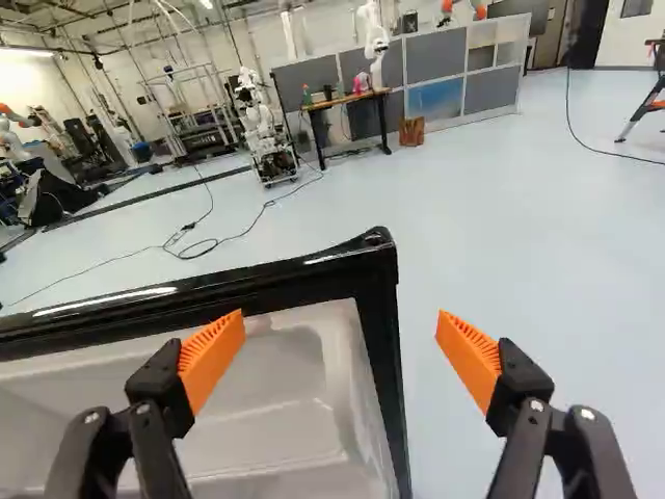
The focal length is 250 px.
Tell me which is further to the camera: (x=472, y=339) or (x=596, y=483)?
(x=472, y=339)

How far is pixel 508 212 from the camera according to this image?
1.68m

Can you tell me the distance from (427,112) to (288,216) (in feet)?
8.95

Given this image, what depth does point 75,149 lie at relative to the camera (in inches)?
230.98

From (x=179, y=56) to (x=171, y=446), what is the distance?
28.796ft

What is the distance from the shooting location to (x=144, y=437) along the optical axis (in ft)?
0.30

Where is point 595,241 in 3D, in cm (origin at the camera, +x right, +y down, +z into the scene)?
(136.2, -10.2, 130.5)

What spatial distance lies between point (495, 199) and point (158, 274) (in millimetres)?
2613

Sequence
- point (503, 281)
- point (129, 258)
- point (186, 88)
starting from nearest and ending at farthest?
point (503, 281) < point (129, 258) < point (186, 88)

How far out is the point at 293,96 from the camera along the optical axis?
312.9 centimetres

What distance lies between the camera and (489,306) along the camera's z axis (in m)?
1.10

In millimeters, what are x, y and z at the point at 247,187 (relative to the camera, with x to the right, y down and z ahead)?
(-1258, -966, 3281)

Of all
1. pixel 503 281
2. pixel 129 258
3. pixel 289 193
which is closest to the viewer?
pixel 503 281

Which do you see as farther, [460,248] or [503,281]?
[460,248]

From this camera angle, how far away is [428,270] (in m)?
1.36

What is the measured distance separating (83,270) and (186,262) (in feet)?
3.71

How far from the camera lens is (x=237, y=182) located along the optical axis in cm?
357.0

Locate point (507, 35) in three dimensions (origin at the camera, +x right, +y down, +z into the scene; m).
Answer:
(2.150, -2.933, 3.131)

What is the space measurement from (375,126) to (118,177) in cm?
608.0

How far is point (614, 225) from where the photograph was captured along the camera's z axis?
1380 millimetres

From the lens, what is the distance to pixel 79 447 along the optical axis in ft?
0.28

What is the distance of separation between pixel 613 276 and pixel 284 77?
3.57 m

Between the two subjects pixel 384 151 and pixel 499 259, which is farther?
pixel 384 151
